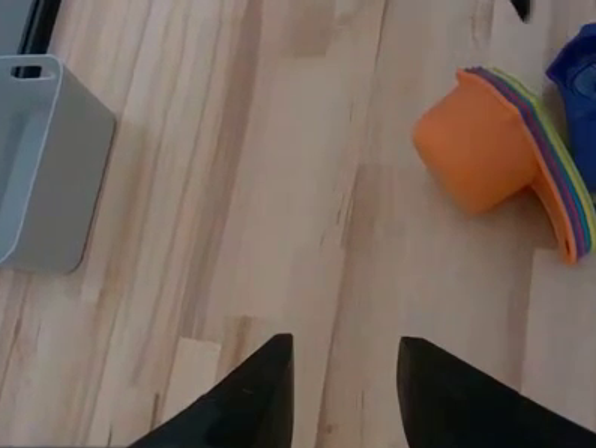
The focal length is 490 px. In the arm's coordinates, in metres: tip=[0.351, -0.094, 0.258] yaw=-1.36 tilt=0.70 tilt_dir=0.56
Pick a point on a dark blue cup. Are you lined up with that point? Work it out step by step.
Dark blue cup: pixel (595, 90)
Going straight down, the gripper lands at: (421, 405)
Error right in the image ~ 0.138 m
Error up in the image ~ 0.214 m
Image right, in the arm's axes = (cos(yaw), sin(yaw)) = (cos(-1.36), sin(-1.36)) = (0.209, -0.978)
Image up, in the arm's axes = (-sin(yaw), cos(yaw)) = (0.978, 0.209)
Move = error right * image right + error up * image up = 0.138 * (0.209, -0.978) + 0.214 * (0.978, 0.209) = (0.238, -0.090) m
Target = tip + move = (0.351, -0.094) + (0.238, -0.090) = (0.589, -0.184) m
Distance to move = sqrt(0.238**2 + (-0.090)**2) = 0.254 m
Lined up (within 0.02 m)? 0.254 >= 0.02, so no
